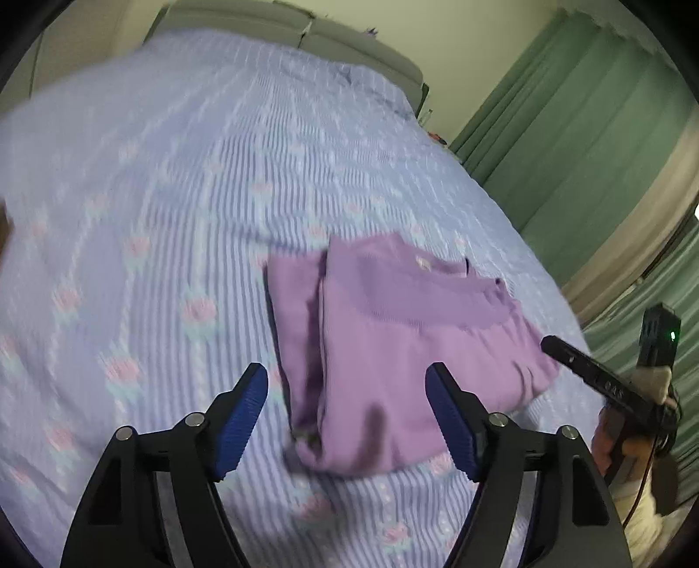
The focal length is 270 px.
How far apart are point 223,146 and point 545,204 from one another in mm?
1738

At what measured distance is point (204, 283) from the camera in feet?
0.538

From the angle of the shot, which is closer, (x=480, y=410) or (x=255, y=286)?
(x=480, y=410)

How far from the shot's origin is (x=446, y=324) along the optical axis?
0.248 m

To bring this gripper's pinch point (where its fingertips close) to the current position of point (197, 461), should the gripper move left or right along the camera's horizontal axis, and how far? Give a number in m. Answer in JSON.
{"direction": "left", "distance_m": 0.039}

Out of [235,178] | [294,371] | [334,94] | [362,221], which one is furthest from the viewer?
[334,94]

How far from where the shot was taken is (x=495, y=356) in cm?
25.5

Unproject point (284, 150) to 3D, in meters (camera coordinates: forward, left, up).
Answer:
(0.306, 0.079, 0.191)

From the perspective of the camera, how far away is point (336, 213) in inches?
10.69

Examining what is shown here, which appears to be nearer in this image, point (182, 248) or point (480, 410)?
point (480, 410)

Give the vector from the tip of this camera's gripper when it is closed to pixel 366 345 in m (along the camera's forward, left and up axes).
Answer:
(0.059, -0.015, 0.000)

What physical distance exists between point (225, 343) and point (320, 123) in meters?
0.460

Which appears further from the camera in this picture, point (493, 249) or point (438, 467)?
point (493, 249)

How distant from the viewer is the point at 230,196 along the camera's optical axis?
8.48 inches

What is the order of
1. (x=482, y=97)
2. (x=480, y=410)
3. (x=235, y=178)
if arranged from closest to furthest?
(x=480, y=410), (x=235, y=178), (x=482, y=97)

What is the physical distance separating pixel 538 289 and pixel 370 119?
66.2 cm

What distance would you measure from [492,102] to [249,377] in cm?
249.0

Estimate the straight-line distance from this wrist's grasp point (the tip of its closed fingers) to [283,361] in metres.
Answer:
0.045

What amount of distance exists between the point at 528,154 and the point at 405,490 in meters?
1.994

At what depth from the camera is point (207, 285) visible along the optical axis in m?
0.164

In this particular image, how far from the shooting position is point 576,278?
110.3 centimetres

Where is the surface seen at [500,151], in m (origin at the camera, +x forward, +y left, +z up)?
(1.515, -1.134, 1.064)

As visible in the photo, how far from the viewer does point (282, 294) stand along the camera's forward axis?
182 mm

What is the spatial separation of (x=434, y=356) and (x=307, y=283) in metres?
0.121

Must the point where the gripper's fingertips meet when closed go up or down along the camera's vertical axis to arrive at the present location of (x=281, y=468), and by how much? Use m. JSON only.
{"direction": "down", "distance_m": 0.065}

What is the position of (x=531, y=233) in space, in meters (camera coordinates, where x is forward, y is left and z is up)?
(1.351, -1.159, 0.392)

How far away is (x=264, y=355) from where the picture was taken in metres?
0.162
